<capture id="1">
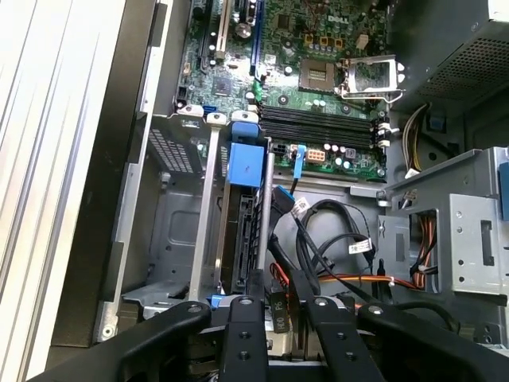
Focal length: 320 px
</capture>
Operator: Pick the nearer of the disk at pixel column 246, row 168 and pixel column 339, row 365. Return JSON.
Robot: {"answer": "pixel column 339, row 365"}
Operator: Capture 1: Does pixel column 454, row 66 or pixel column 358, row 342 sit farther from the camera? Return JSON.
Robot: {"answer": "pixel column 454, row 66"}
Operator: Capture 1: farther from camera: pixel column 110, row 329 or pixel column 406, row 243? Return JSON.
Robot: {"answer": "pixel column 406, row 243"}
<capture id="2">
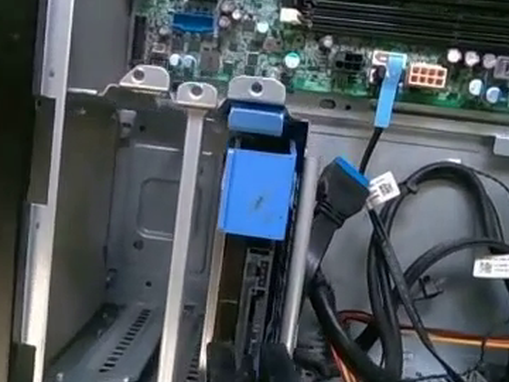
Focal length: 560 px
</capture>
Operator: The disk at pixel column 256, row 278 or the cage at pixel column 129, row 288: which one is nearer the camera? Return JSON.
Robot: {"answer": "disk"}
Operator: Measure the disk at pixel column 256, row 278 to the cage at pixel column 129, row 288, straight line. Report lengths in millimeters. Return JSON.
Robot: {"answer_mm": 177}
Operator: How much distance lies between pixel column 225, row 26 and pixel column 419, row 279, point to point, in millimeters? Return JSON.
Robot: {"answer_mm": 179}
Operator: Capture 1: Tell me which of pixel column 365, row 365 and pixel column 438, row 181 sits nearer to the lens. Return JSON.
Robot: {"answer": "pixel column 365, row 365"}
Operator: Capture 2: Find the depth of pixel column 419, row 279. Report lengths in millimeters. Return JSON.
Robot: {"answer_mm": 328}
